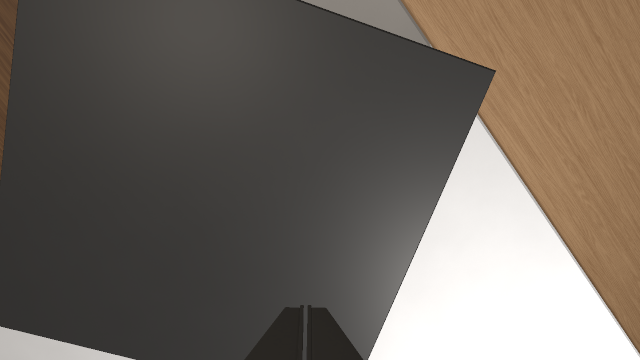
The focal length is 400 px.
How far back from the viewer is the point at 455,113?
17.5 centimetres

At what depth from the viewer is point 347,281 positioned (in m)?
0.199

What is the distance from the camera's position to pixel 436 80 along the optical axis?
0.560ft

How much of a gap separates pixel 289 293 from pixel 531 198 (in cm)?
18.5

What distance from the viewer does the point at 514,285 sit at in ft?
0.974

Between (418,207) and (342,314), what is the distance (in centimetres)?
6.9

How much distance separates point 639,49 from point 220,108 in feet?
3.359

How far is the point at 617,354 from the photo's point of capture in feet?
1.042

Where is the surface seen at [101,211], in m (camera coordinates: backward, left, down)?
(-0.186, 0.102, 0.015)

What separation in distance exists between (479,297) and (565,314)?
0.070 metres

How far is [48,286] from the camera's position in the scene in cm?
19.7

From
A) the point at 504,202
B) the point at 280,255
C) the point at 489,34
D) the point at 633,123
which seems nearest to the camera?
the point at 280,255

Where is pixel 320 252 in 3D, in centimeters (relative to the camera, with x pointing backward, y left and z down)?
(-19.4, 0.0, 3.6)

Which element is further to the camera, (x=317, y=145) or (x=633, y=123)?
(x=633, y=123)

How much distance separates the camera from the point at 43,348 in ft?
1.005

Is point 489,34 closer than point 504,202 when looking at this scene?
No

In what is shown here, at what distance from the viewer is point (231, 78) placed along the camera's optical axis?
0.169 metres
